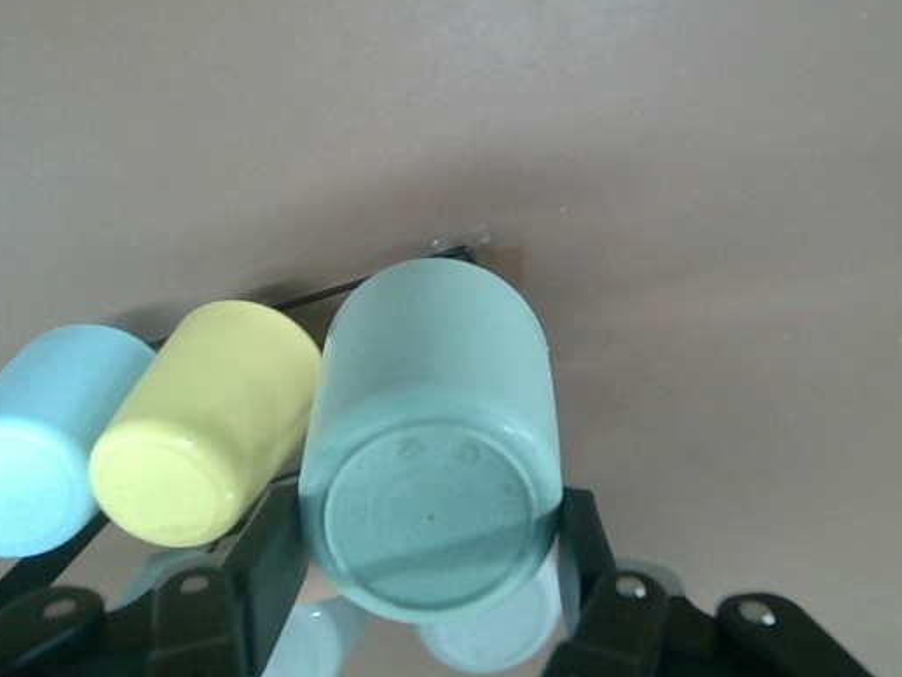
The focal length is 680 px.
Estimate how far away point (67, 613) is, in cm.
10.5
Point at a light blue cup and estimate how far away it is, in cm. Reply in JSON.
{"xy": [25, 438], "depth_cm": 23.6}
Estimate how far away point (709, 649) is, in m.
0.10
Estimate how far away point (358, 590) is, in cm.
14.8
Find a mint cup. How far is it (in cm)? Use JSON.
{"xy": [428, 442], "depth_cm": 14.1}
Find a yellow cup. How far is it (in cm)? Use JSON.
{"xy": [205, 417], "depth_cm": 23.8}
